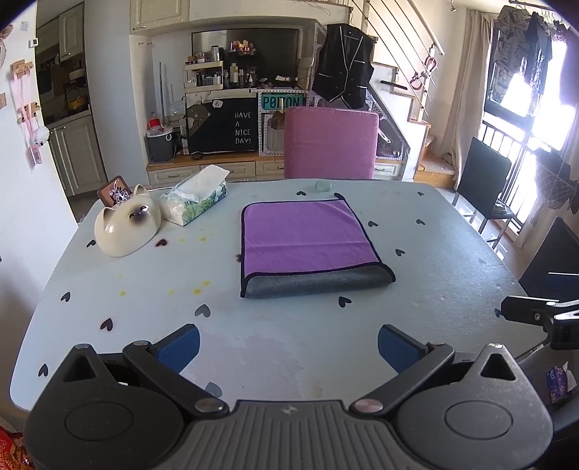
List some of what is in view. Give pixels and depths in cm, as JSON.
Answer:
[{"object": "tissue pack", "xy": [195, 202], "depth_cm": 60.8}, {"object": "cream cat-faced bowl", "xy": [127, 227], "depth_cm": 50.8}, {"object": "towel", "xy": [310, 247], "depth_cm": 58.0}, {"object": "pink chair", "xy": [330, 142], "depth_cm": 191.6}]

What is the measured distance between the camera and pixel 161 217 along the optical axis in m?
0.643

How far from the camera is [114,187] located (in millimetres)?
511

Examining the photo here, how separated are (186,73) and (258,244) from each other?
2062 millimetres

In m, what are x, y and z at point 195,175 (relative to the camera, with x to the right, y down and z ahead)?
(-0.245, -0.234, 0.662)

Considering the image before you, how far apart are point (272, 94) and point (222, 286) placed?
1.881 metres

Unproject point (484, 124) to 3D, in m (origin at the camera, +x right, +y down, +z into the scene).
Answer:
(2.130, -1.506, 2.061)

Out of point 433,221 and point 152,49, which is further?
point 152,49

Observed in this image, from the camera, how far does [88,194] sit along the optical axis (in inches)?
85.10

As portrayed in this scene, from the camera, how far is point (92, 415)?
48 millimetres

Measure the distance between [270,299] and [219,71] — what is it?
209.6 centimetres

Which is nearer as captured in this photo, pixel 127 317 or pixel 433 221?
pixel 127 317

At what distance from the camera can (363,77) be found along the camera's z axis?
1.690 metres

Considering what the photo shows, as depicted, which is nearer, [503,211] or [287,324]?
[287,324]

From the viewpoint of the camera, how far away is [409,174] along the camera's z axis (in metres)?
2.448

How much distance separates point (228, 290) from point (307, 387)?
0.743ft

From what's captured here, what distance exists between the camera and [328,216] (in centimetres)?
67.1

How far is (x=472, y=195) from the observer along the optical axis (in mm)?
1562
